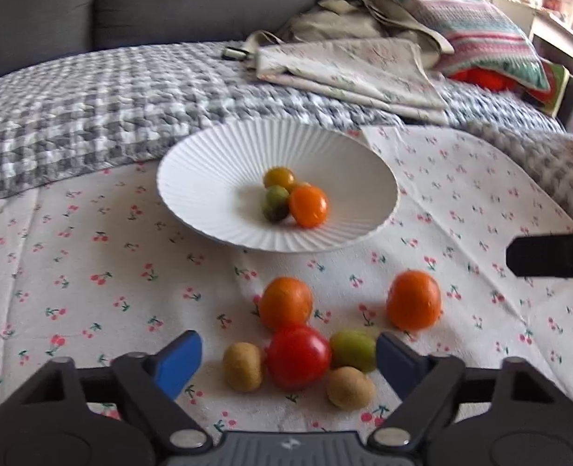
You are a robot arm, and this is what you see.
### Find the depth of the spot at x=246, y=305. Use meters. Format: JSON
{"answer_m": 0.240}

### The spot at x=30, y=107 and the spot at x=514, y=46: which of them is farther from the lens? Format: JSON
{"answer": "spot at x=514, y=46"}

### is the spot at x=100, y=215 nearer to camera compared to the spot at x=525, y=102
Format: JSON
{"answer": true}

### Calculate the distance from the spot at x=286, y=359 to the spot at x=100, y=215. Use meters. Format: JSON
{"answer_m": 0.228}

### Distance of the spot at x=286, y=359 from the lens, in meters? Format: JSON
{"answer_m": 0.186}

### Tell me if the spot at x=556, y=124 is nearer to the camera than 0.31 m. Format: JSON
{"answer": false}

